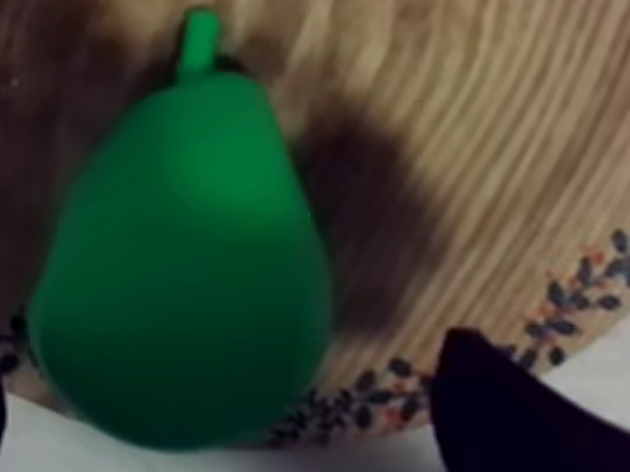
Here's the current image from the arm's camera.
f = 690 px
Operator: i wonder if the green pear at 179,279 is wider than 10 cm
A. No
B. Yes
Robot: A.
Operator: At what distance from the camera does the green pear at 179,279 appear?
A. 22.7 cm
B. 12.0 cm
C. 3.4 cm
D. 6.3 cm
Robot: B.
